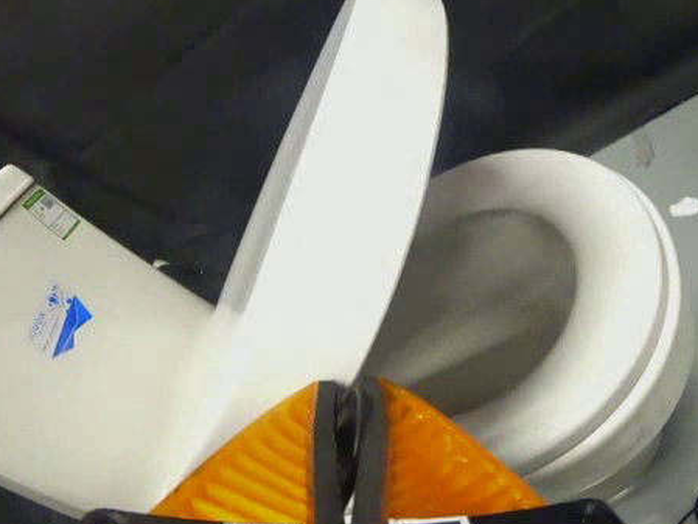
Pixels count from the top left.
(1) From where this photo was taken, how far away is the seat seen at (x=635, y=286)?
Solution: Approx. 28.1 centimeters.
(2) Say whether the tank seen at (x=20, y=333) is located less than 20 centimeters from the camera that shot this.
Solution: No.
(3) The spot at (x=128, y=201): how much farther than the spot at (x=694, y=437)?
Solution: Approx. 72.8 centimeters.
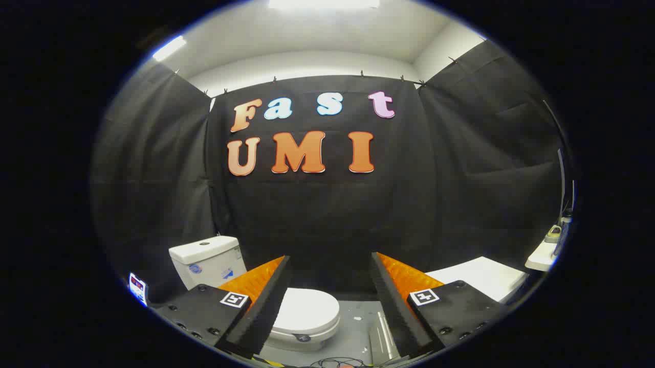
(4) From where this photo was taken, how far away is the spot at (x=249, y=252)?
Solution: Approx. 134.5 centimeters.
(5) Say whether the spot at (x=447, y=260) is located less than 210 centimeters from the camera that shot this.
Solution: Yes.
(6) The spot at (x=281, y=146): how much farther than the white tank seen at (x=207, y=260)?
Solution: Approx. 80.2 centimeters.
